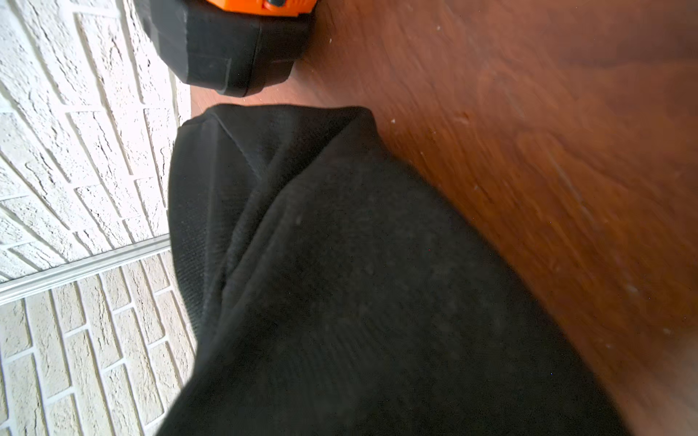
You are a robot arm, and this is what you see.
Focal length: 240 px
1. depth check: the point at x=484, y=112 vs the point at x=52, y=164, which is farther
Reply in plain English.
Of the point at x=484, y=112 and the point at x=52, y=164, the more distant from the viewpoint is the point at x=52, y=164.
2. How far away from the viewer does the point at x=127, y=313 sit? No need to be exact. Reply in plain English.
The camera sees the point at x=127, y=313 at a depth of 26 in.
3. What distance is the point at x=583, y=257 from the camera at? No need to be exact. Reply in plain English.
The estimated depth of the point at x=583, y=257 from the camera is 3 in.
4. Guess how far the point at x=552, y=290 is from the lens. No need to be exact. Reply in plain English.
The camera depth at the point at x=552, y=290 is 3 in.
5. Tell me the distance between the point at x=583, y=257 and the point at x=52, y=164. No need to be exact. Reply in plain English.
distance from the point at x=583, y=257 to the point at x=52, y=164 is roughly 25 in
6. Compare the point at x=63, y=54 with the point at x=135, y=155: which one is closer to the camera? Reply in plain English.
In the comparison between the point at x=63, y=54 and the point at x=135, y=155, the closer to the camera is the point at x=63, y=54.
